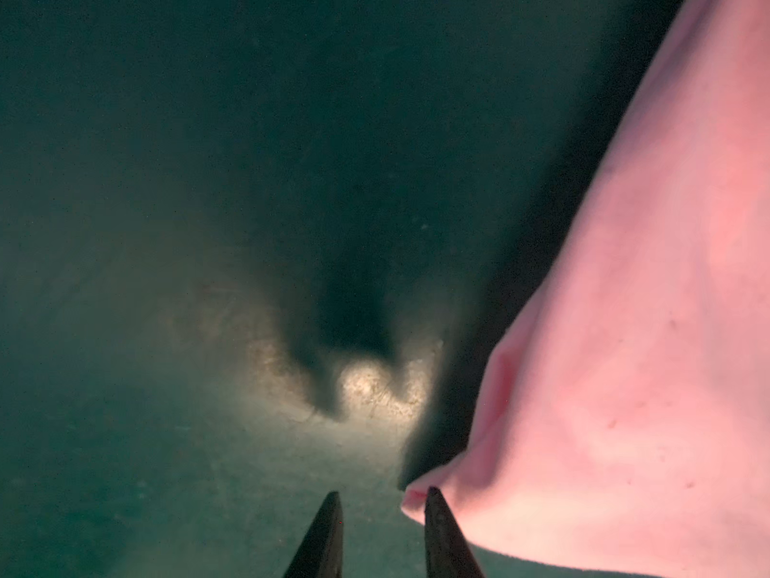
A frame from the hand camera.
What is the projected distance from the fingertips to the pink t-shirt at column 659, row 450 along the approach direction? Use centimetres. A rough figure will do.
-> 1 cm
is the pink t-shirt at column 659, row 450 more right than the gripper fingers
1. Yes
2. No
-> 1
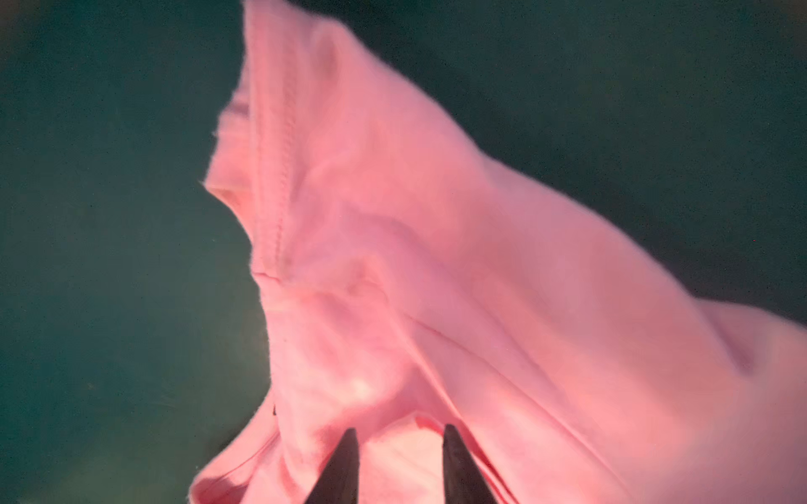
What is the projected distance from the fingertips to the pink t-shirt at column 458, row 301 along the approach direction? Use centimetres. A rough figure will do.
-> 2 cm
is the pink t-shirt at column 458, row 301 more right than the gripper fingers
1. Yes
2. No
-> 1
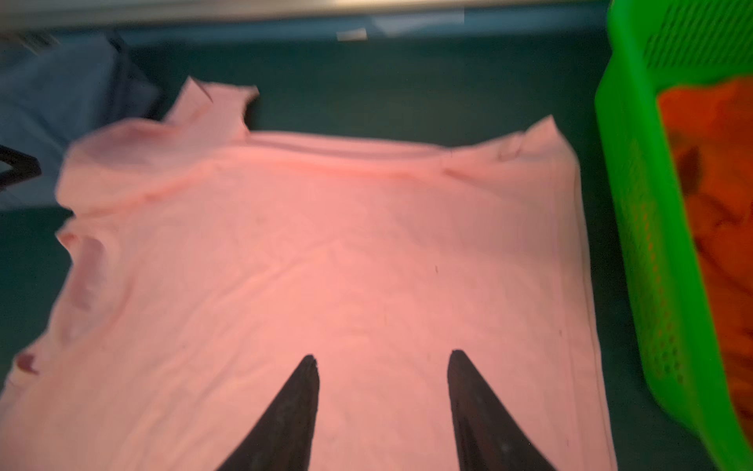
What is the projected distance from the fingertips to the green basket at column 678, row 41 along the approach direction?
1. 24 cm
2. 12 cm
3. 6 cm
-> 1
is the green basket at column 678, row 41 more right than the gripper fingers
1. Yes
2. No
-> 1
